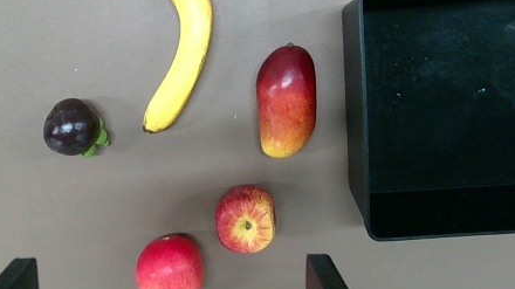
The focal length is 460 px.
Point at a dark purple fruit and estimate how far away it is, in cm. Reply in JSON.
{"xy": [74, 125], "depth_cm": 47.5}
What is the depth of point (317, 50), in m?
0.507
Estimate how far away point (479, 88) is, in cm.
50.2
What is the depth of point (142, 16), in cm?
51.2
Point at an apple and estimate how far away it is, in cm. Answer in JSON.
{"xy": [245, 210], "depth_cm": 47.5}
